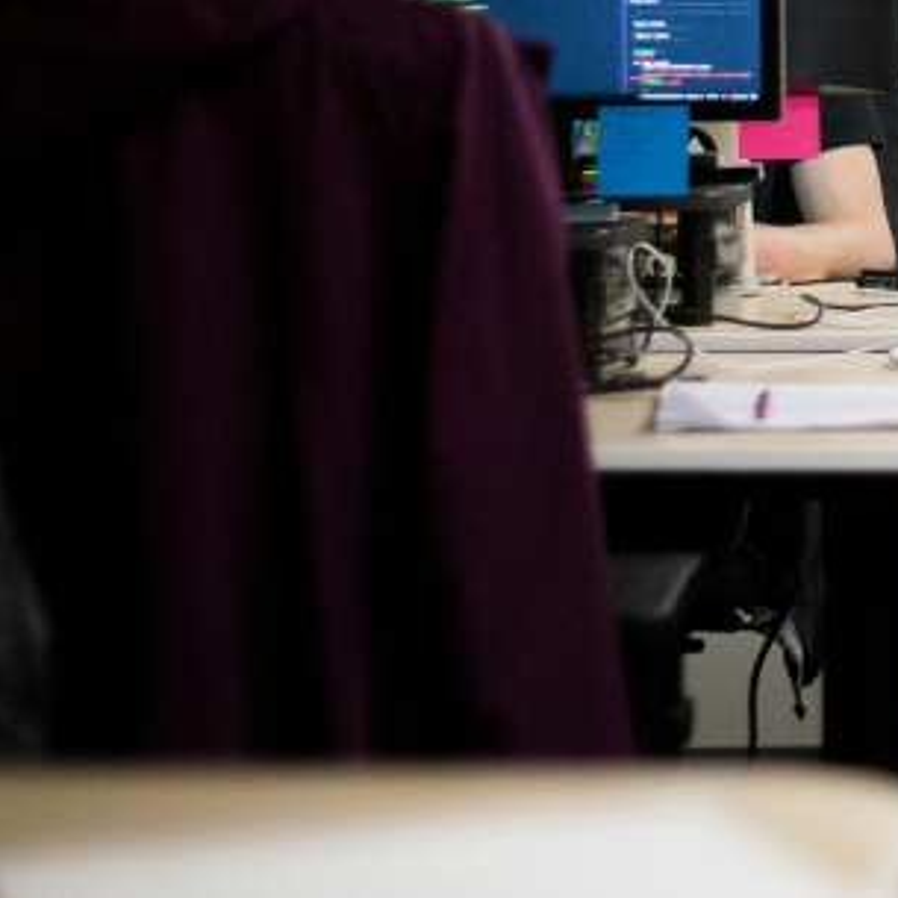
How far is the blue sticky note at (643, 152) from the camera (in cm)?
318.6
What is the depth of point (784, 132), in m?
3.461
